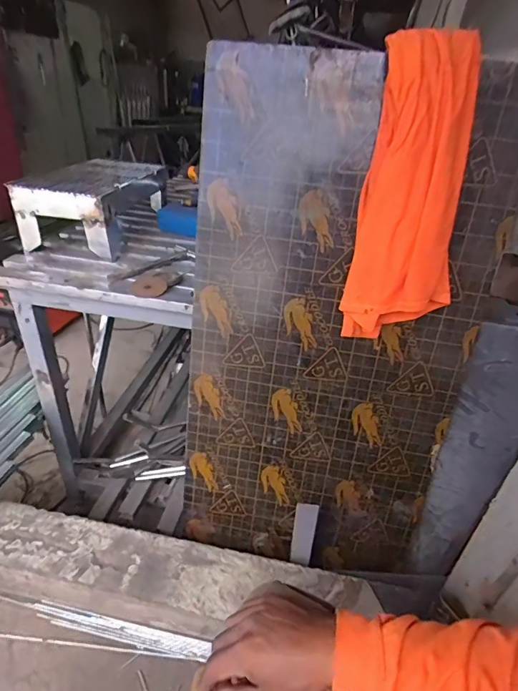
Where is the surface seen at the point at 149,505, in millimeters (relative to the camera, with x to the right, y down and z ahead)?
(-342, 501, 1270)

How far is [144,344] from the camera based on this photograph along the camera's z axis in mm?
2187

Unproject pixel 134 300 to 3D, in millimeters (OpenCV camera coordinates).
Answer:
(-266, -95, 865)

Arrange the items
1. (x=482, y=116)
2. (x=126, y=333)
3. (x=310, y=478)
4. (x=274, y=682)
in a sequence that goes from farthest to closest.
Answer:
(x=126, y=333) → (x=310, y=478) → (x=482, y=116) → (x=274, y=682)

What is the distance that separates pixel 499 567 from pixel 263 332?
596 millimetres

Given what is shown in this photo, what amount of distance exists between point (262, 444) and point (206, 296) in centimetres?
35.9

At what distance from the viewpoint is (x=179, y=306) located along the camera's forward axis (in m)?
0.858

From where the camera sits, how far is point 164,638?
0.847m

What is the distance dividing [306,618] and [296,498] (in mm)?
565

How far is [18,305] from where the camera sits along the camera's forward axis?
0.960 m

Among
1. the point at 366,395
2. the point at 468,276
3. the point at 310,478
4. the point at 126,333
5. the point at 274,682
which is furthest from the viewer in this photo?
the point at 126,333

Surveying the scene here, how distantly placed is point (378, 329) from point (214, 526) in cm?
63.7

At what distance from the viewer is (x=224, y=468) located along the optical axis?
961 millimetres

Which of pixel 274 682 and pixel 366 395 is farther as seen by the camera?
pixel 366 395

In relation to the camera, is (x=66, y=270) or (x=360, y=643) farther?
(x=66, y=270)

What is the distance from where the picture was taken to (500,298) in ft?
3.220

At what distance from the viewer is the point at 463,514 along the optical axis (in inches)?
35.83

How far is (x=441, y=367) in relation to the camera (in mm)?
803

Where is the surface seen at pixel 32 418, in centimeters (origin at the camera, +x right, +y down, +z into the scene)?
(-63.5, 20.3, 113.7)

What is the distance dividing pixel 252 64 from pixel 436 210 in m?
0.385

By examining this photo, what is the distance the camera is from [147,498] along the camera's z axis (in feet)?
4.182

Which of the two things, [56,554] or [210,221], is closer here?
[210,221]

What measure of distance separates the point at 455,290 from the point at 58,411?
1.055 metres
